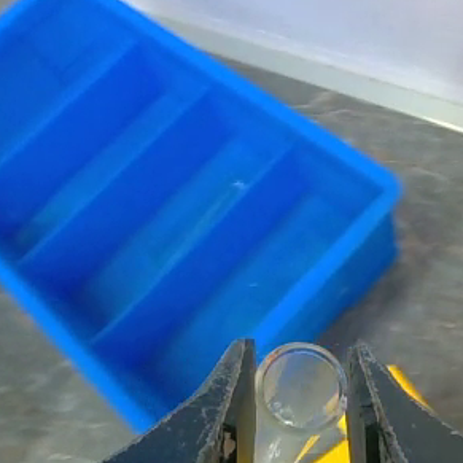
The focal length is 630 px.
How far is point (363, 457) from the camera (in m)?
0.107
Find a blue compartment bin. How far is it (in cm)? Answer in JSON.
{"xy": [166, 217], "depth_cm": 46.7}
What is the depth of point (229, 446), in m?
0.094
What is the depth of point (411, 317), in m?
0.410
